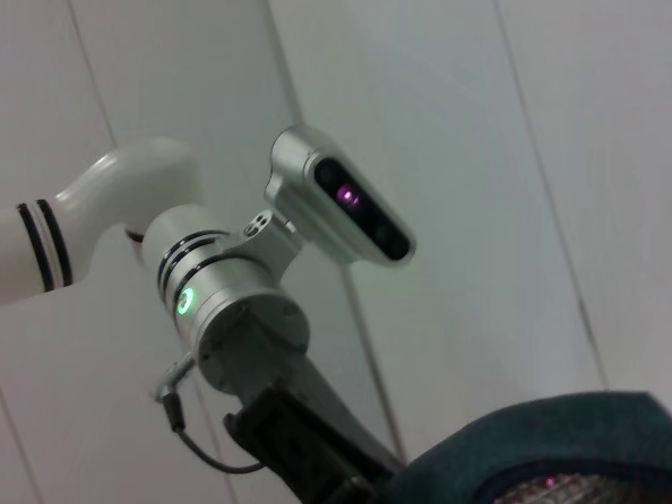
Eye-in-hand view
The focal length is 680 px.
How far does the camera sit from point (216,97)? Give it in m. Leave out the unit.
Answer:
1.406
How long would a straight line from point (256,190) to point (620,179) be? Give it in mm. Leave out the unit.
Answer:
990
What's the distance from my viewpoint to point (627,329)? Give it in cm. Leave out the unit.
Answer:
58.2
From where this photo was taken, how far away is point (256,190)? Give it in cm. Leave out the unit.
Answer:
144.1
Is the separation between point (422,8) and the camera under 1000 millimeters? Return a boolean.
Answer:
True
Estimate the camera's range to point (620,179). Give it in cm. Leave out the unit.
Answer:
53.4
